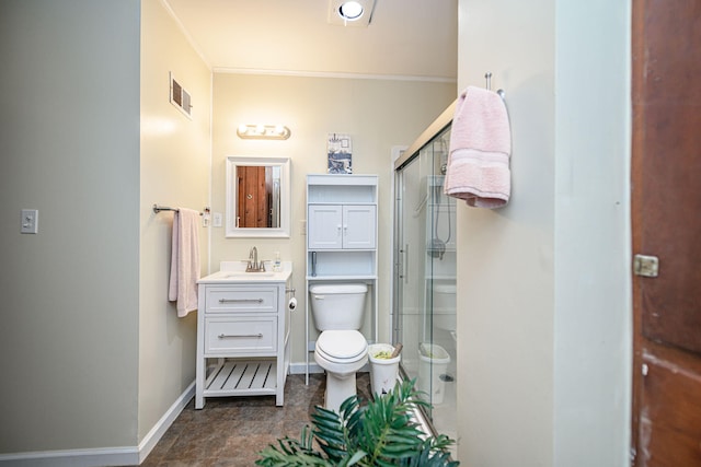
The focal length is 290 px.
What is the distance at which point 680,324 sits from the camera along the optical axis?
21.2 inches

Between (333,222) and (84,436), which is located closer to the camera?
(84,436)

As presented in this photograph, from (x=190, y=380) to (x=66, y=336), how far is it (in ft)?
2.84

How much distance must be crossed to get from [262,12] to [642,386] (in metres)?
2.37

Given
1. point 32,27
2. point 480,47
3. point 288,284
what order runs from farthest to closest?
point 288,284
point 32,27
point 480,47

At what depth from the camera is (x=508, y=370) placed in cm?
79

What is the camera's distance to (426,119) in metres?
2.54

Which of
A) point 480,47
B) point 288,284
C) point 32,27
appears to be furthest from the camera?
point 288,284

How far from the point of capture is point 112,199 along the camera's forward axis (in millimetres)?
1439

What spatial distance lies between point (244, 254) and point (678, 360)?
7.87ft

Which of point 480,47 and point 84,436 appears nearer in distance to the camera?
point 480,47

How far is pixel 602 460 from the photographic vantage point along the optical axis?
65 cm

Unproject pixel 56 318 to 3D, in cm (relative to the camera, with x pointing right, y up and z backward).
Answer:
(-146, -42, -142)

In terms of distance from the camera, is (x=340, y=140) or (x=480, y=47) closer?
(x=480, y=47)

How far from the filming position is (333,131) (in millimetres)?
2465

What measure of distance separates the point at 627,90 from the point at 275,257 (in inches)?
87.7

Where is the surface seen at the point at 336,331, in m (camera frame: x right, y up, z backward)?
(-0.10, -0.71, -2.05)

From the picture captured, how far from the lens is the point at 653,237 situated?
0.59 meters

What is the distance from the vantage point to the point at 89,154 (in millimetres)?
1431

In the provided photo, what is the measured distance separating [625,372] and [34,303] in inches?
90.9

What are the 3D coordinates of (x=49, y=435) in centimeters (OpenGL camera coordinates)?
(-151, -102, -143)

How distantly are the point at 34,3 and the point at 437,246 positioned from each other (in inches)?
96.9

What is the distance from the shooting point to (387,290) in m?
2.48
